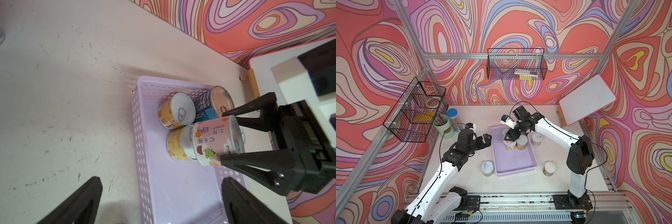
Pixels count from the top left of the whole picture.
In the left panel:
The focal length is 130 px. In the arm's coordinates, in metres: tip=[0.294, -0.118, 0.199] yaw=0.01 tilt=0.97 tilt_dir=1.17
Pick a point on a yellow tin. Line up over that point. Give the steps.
Yellow tin: at (175, 146)
Spot straight below the gripper: (112, 174)
Offset right in the image: about 0.122 m
Offset up in the image: about 0.052 m
Image right, in the arm's axes = (cos(yaw), sin(yaw)) = (cos(0.01), sin(0.01)) = (1.000, 0.010)
Image up, in the arm's axes = (-sin(yaw), cos(yaw)) = (-0.010, 1.000)
Move = offset right * image right + offset up * image up = 0.122 * (1.000, 0.010) + 0.052 * (-0.010, 1.000) = (0.121, 0.053) m
Goal = tip + move = (0.294, -0.118) + (0.121, 0.053) = (0.415, -0.065) m
Distance to move = sqrt(0.121^2 + 0.053^2) = 0.132 m
Lined up before moving (within 0.02 m)? 0.132 >= 0.02, so no
